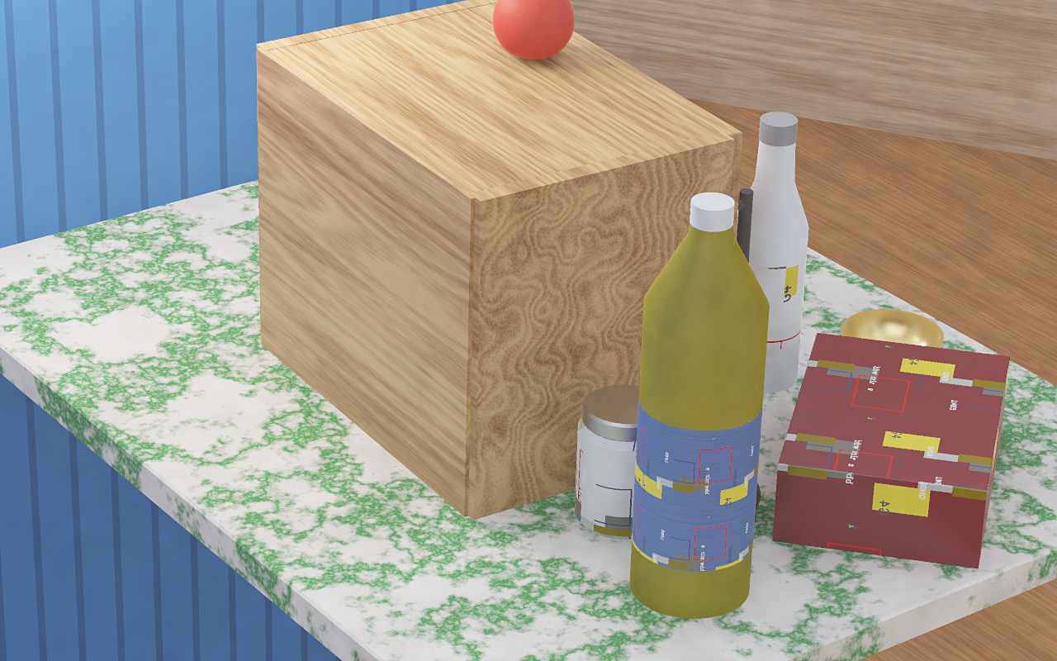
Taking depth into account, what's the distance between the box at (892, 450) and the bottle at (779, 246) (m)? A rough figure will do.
0.2 m
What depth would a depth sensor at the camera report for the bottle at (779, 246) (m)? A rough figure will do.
2.5 m
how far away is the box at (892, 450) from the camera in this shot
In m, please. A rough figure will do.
2.3 m
